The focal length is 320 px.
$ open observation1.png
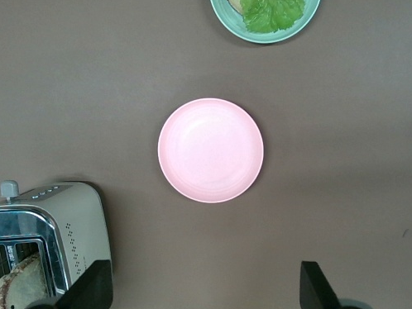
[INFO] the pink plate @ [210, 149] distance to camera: 24.6 inches.
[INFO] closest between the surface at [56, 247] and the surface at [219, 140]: The surface at [56, 247].
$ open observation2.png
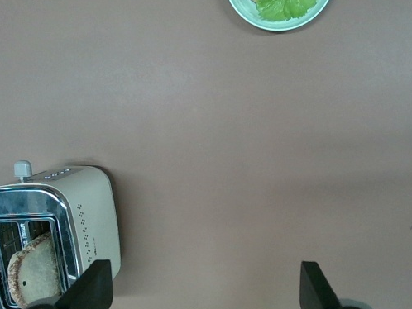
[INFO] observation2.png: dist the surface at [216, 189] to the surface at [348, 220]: 10.8 inches.
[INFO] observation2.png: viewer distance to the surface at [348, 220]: 24.7 inches.
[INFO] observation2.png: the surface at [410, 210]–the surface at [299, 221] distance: 8.7 inches.
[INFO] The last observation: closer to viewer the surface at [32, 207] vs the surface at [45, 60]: The surface at [32, 207].
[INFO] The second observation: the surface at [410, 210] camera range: 24.1 inches.
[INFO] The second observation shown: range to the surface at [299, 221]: 25.2 inches.
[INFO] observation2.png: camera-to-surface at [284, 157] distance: 24.5 inches.
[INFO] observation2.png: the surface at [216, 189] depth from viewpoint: 25.5 inches.
